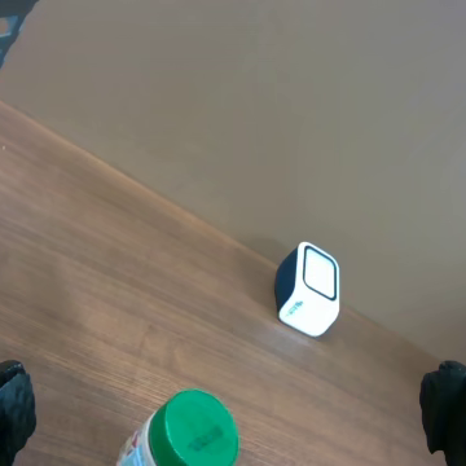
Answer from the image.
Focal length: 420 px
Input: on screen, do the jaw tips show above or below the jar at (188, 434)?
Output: Above.
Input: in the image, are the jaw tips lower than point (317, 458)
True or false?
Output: False.
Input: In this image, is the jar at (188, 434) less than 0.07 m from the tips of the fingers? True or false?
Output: False.
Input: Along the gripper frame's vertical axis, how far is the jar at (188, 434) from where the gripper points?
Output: Down by 0.112 m.
